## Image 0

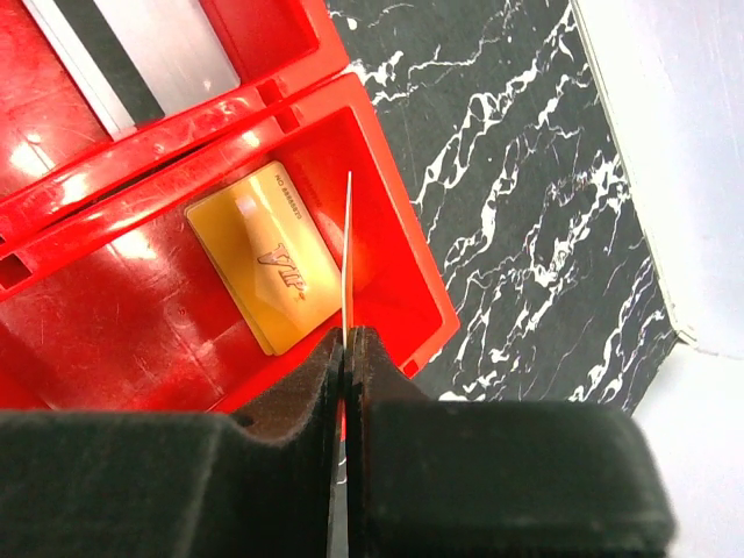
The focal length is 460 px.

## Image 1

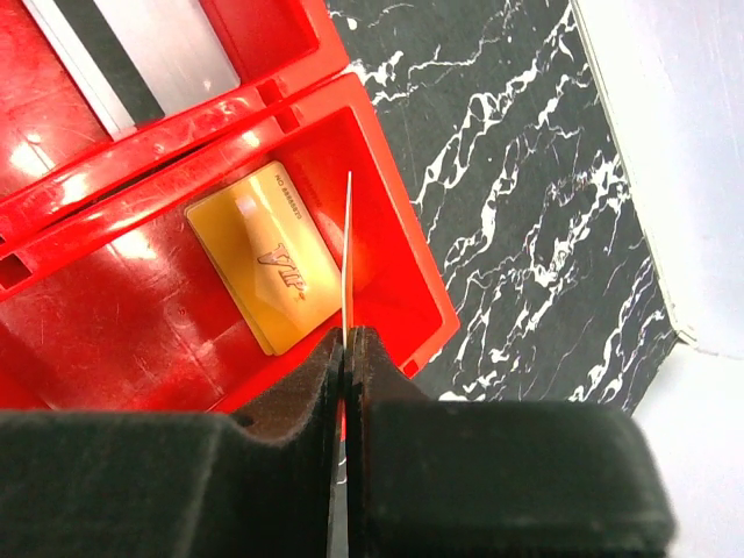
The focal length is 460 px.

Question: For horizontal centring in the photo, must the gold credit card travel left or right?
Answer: Right.

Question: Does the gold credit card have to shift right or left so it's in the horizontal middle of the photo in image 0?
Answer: Right.

